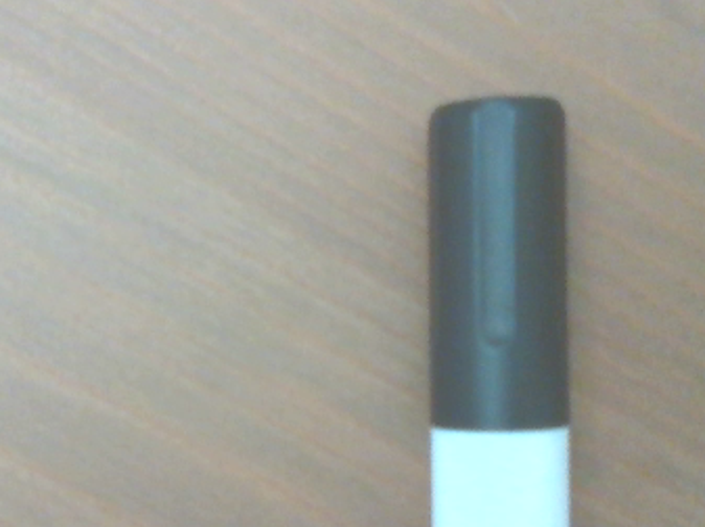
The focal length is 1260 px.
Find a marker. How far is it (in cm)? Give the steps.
Pixel: (494, 147)
Opposite edges: (431, 488), (567, 487)
Apparent size = sqrt((567 - 431)^2 + (488 - 487)^2) = 136 px
Physical size ≈ 1.6 cm
Distance = focal length * physical size / apparent size = 1260 * 1.6 / 136 = 14.8 cm
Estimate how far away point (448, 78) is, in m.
0.156
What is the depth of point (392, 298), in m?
0.159
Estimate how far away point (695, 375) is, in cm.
16.1
